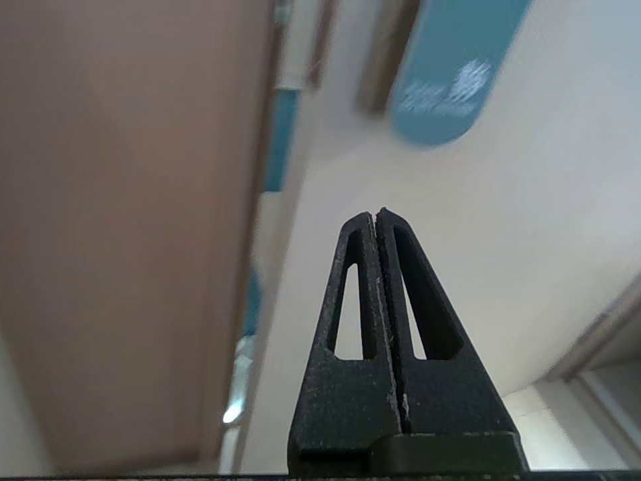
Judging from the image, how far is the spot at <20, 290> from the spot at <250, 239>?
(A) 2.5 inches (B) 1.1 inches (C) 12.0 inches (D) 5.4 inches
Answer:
C
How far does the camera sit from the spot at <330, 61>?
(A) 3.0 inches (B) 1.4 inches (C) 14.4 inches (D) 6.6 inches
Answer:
C
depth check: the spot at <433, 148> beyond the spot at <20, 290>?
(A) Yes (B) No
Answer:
B
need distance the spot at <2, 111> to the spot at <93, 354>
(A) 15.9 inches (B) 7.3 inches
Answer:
A
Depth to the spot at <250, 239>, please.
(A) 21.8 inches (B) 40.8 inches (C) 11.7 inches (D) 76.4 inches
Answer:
A
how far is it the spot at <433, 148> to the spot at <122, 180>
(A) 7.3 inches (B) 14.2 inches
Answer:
B
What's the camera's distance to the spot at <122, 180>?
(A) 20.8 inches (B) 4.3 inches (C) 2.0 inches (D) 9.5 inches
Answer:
A
